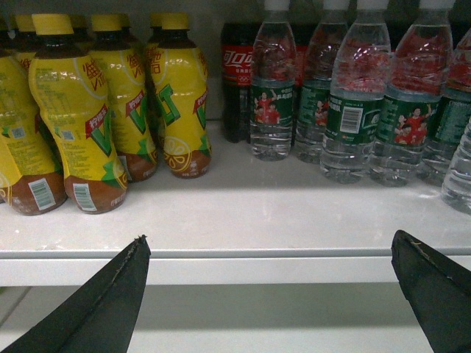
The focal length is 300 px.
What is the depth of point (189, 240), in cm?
31.0
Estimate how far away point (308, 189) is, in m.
0.40
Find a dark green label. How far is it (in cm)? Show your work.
Position in the image: (352, 121)
Edges: (328, 117), (376, 123)
Size in pixels = √((376 − 328)² + (123 − 117)²) = 48 px
Physical size ≈ 5.8 cm
Distance from the camera = focal length × physical size / size in pixels = 300 × 5.8 / 48 = 36.2 cm
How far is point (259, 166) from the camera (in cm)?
45.3
